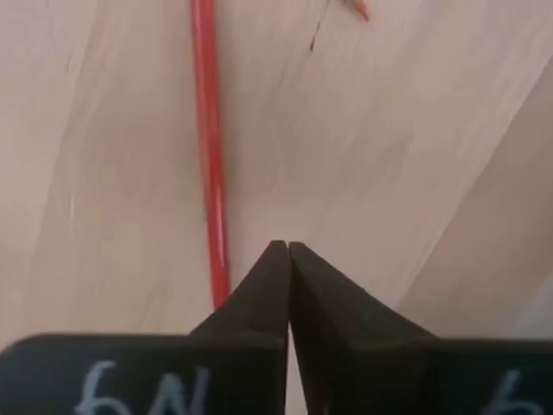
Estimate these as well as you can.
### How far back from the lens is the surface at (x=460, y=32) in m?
0.123

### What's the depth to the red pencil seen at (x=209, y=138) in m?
0.126

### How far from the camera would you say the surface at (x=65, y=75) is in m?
0.116

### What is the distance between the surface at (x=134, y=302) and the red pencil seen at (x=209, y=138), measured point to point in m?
0.072

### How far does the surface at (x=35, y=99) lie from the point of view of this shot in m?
0.117

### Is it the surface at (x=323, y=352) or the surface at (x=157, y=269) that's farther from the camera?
surface at (x=157, y=269)

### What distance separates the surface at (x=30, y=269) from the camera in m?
0.136

